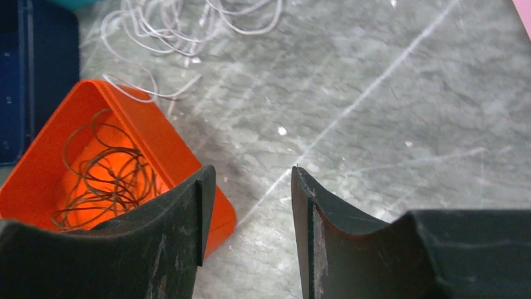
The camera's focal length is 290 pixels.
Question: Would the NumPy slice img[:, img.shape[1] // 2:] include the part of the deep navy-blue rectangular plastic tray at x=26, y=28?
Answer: No.

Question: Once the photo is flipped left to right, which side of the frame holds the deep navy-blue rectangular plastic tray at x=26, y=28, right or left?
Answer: Right.

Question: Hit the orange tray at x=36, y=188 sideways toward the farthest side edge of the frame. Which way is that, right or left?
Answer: Right.

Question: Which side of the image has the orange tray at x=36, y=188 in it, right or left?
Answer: Left.

